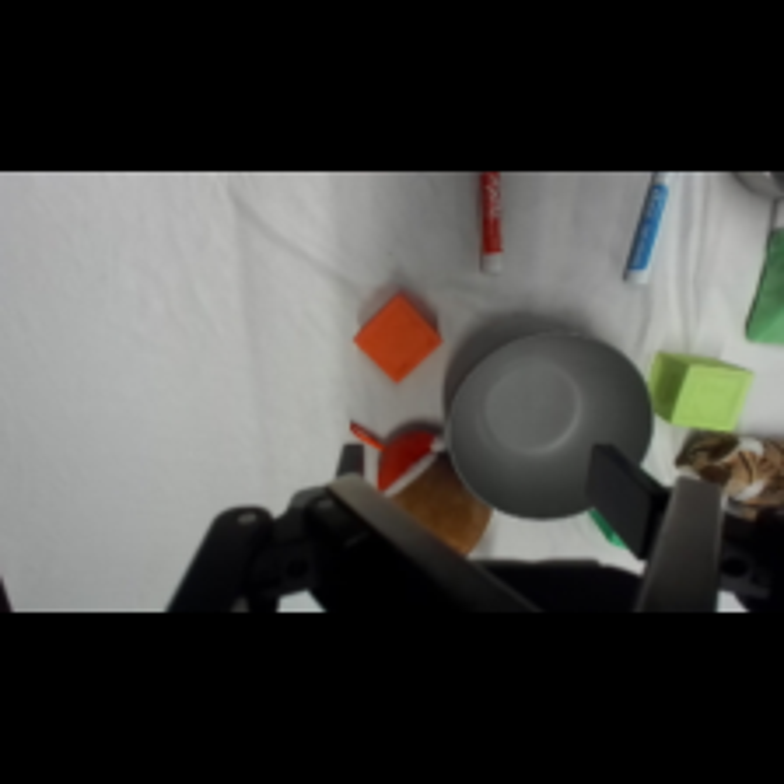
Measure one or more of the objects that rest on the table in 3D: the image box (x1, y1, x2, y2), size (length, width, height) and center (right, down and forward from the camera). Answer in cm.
- light green cube: [651, 354, 752, 430], [6.5, 6.3, 4.7], [28.0, -0.3, 39.3] cm

